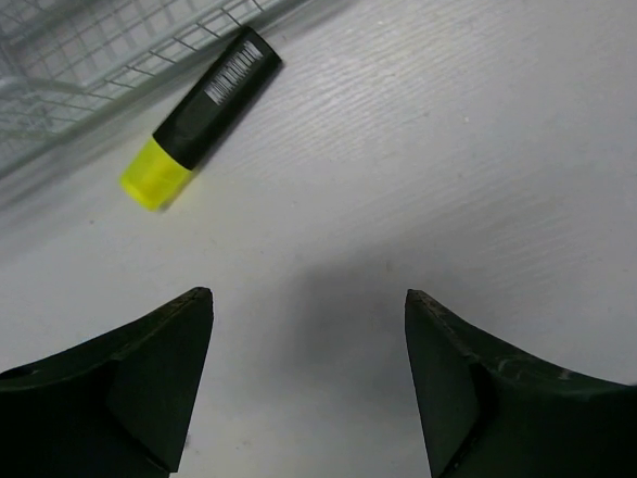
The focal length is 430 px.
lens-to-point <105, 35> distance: 22.7 centimeters
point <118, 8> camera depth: 22.3 centimeters
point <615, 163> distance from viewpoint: 19.9 centimeters
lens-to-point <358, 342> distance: 23.6 centimeters
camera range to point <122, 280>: 25.3 centimeters
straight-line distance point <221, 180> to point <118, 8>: 10.3 centimeters
